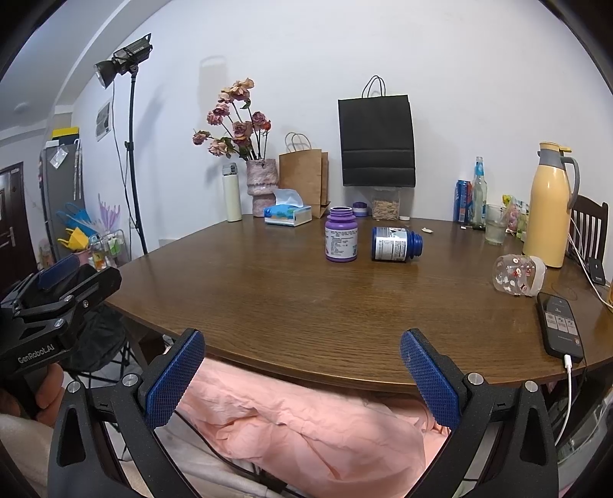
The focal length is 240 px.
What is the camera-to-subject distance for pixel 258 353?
229 millimetres

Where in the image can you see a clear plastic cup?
[519, 275]

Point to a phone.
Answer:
(560, 328)

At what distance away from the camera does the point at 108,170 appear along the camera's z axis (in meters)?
1.360

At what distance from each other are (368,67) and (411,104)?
0.224 m

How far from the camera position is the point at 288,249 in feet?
1.771

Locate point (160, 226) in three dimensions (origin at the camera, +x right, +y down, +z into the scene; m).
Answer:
(-0.924, -0.216, 1.319)

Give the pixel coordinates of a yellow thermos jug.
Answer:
(548, 207)

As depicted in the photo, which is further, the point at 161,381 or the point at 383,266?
the point at 383,266

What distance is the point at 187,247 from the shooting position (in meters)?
0.600

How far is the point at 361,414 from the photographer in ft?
0.613

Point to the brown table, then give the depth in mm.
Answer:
(268,307), 313 mm

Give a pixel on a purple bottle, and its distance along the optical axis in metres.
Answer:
(341,239), 0.428 metres

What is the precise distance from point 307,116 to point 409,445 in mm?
1012

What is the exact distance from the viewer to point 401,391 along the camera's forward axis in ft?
0.580

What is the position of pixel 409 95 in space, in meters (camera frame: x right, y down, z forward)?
(0.402, -0.615, 0.658)

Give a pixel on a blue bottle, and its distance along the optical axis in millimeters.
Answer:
(395, 244), 406 millimeters

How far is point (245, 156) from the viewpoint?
2.827ft

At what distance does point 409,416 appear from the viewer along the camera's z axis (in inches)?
7.15

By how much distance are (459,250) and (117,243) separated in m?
2.067

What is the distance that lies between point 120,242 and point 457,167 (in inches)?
85.80

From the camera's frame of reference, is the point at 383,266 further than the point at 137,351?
No

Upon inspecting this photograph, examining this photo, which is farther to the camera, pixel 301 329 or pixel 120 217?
pixel 120 217
